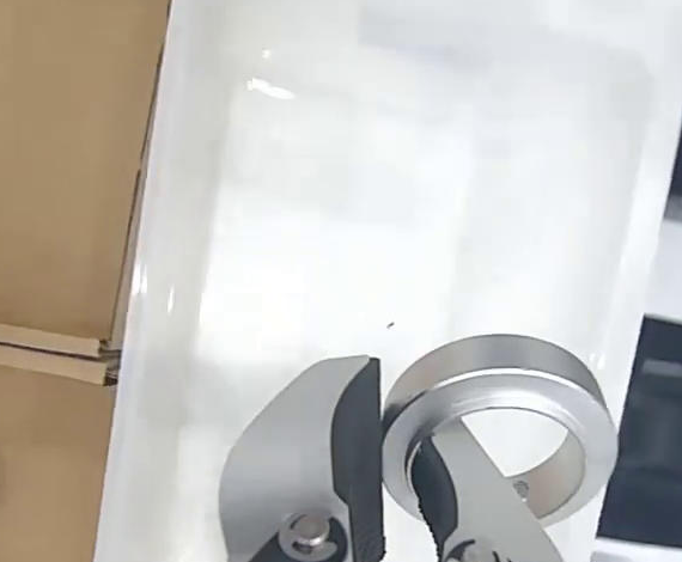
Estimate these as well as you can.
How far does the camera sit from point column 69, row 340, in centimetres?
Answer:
About 23.9 centimetres.
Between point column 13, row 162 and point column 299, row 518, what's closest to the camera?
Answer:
Point column 299, row 518.
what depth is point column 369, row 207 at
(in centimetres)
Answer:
About 33.4 centimetres.
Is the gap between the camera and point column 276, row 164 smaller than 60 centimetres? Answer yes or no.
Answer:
Yes.
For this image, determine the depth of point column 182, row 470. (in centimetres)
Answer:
About 30.2 centimetres.
